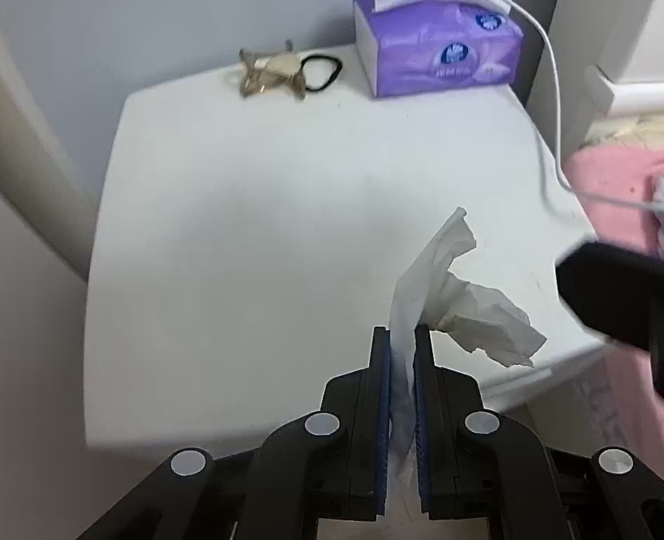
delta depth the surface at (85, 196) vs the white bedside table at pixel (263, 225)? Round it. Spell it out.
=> Seven inches.
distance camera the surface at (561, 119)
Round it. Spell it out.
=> Sixteen inches.
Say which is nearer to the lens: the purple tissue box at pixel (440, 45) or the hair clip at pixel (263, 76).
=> The purple tissue box.
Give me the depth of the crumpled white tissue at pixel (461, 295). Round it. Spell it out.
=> Five inches.
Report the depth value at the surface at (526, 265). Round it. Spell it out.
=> Eleven inches.
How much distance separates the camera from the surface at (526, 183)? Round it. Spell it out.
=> Twelve inches.
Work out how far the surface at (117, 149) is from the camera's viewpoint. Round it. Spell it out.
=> Fifteen inches.
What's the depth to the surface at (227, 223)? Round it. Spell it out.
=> Twelve inches.
